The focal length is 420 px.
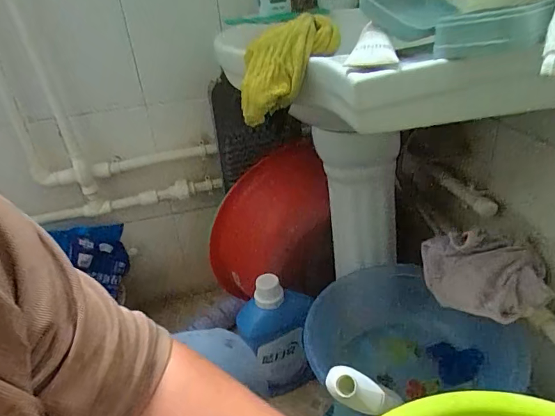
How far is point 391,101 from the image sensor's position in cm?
42.3

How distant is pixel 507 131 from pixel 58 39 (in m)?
0.866

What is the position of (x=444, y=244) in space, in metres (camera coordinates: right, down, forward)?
(0.267, 0.058, 0.668)

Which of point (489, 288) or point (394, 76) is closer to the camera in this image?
point (394, 76)

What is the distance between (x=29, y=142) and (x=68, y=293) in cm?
78.2

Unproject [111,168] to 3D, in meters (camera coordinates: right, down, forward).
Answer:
(-0.382, -0.091, 0.965)

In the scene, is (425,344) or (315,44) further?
(425,344)

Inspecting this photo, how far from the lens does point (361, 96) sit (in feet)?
1.369

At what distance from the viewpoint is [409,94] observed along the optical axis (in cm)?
42.4

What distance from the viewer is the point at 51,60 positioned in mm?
873

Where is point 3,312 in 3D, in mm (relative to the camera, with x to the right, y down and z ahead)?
(-139, 53, 215)

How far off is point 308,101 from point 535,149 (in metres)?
0.383

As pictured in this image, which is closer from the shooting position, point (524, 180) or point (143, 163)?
point (524, 180)

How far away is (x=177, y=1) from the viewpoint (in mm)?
997

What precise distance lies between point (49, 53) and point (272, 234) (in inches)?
23.52

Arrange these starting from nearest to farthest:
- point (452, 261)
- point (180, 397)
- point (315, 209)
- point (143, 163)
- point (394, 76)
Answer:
point (180, 397)
point (394, 76)
point (452, 261)
point (315, 209)
point (143, 163)

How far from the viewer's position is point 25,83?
869mm

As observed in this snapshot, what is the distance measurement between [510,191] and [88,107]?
2.826 feet

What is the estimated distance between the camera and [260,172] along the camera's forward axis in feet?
2.866

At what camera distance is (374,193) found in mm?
780

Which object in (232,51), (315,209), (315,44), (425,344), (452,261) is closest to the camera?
(315,44)

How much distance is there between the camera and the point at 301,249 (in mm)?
911
